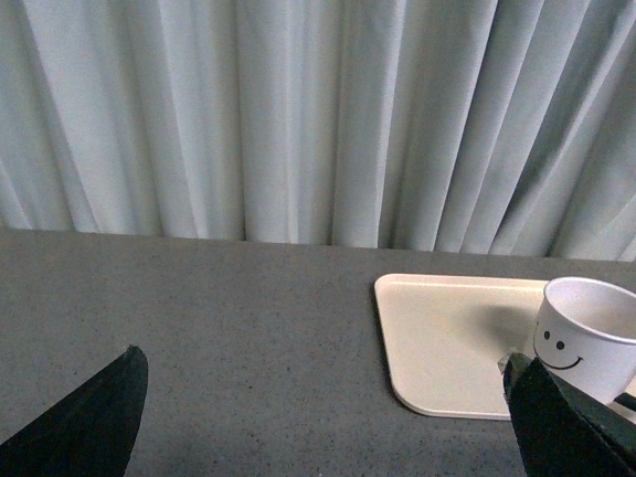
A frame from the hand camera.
Please report the left/right offset of the mug at (583, 334) from the gripper. (Unit: centimeters) Format: JSON Count right as positive.
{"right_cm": 22.9}
Project the fingertip-to-mug at (583, 334) vector onto the approach axis: how long is it (centimeters)? Format: JSON
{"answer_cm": 19.5}
